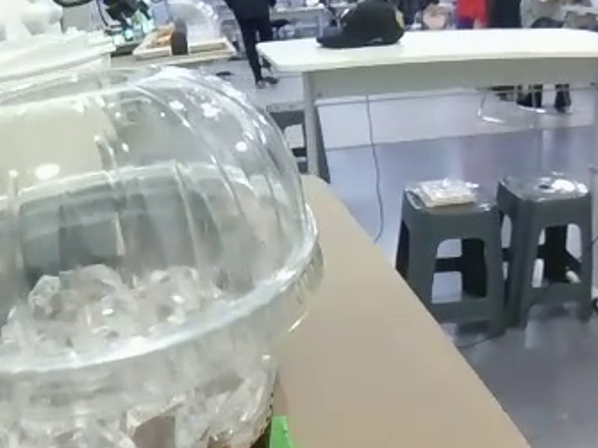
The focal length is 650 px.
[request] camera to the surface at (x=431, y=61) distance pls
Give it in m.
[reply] 1.62 meters
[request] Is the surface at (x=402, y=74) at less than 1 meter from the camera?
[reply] no
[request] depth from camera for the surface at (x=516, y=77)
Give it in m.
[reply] 1.71 meters
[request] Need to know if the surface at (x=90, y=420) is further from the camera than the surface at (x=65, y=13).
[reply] no
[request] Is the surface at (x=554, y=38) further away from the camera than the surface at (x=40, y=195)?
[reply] yes
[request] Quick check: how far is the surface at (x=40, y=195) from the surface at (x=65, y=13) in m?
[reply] 2.56 meters
